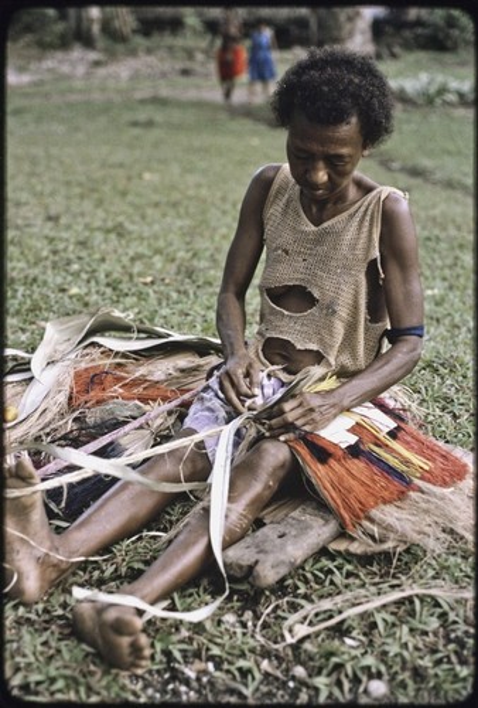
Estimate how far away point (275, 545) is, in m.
2.29
